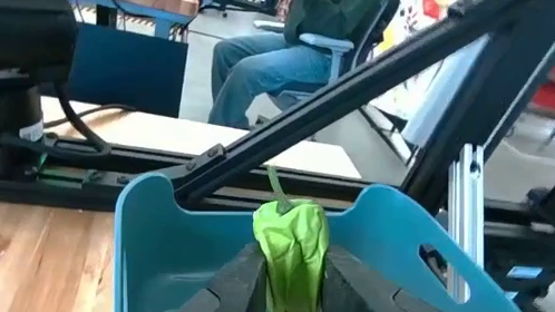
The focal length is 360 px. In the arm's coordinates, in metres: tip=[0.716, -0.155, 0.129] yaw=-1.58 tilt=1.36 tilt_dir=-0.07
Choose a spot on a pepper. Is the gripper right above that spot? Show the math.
Pepper: at (291, 260)
Where the gripper would land: (296, 261)
Offset right in the image ~ -0.004 m
Offset up in the image ~ -0.010 m
Image right, in the arm's axes = (cos(yaw), sin(yaw)) = (cos(-1.58), sin(-1.58)) = (-0.009, -1.000)
Image up, in the arm's axes = (-sin(yaw), cos(yaw)) = (1.000, -0.009)
Move = offset right * image right + offset up * image up = -0.004 * (-0.009, -1.000) + (-0.010) * (1.000, -0.009) = (-0.010, 0.004) m
Target = tip + move = (0.716, -0.155) + (-0.010, 0.004) = (0.706, -0.151) m
Distance to move = sqrt((-0.010)**2 + 0.004**2) = 0.011 m
Lined up (within 0.02 m)? 0.011 < 0.02, so yes
